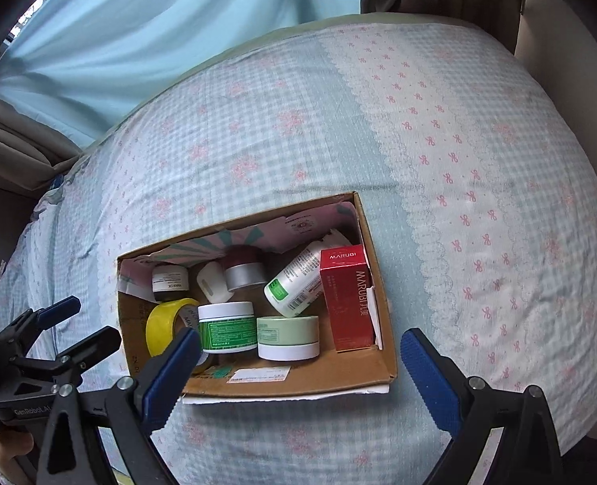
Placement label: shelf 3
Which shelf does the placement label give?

Shelf 3

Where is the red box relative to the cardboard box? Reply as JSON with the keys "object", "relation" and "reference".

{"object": "red box", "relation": "in", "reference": "cardboard box"}

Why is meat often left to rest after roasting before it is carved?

Resting helps the meat keep more of its juices when it is cut.

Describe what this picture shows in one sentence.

A robot gripper with blue pads is above a cardboard box of jars, bottles, a red box and yellow tape, resting on a patterned cloth.

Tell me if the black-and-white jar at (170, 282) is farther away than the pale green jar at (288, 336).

Yep

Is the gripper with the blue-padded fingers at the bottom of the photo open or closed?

It is open

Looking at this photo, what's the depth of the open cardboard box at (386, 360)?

About 177 mm

